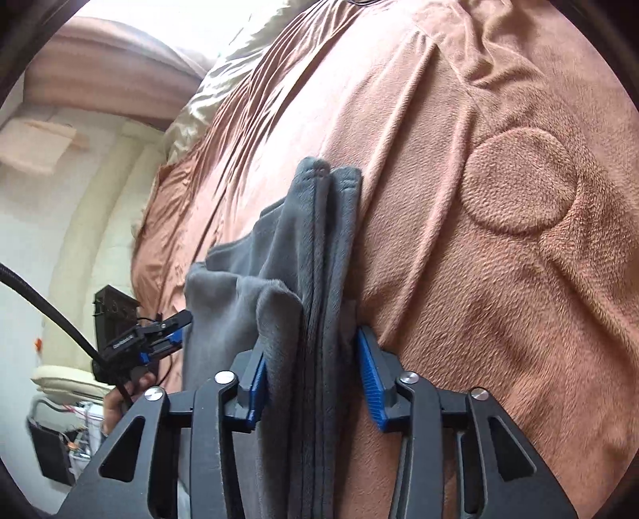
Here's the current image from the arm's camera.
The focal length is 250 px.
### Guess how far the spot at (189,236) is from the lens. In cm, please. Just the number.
52.0

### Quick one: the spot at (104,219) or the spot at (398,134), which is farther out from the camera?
spot at (104,219)

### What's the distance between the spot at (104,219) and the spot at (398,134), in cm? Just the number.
156.6

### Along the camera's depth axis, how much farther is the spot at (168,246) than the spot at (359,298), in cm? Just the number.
59.0

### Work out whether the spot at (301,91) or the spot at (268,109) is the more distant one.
spot at (268,109)

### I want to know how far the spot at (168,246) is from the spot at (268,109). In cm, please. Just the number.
58.6

